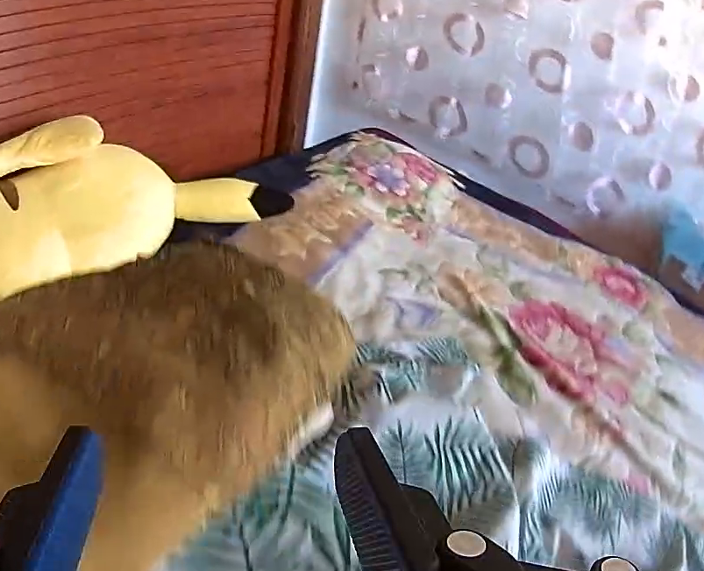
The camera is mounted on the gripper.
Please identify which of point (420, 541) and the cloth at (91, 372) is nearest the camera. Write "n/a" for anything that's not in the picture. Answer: point (420, 541)
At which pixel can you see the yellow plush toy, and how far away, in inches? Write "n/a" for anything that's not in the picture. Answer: (39, 223), 22.1 inches
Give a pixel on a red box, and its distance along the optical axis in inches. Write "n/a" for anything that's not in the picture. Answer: n/a
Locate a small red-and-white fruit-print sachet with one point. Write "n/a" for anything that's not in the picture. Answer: n/a
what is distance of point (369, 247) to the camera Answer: 39.7 inches
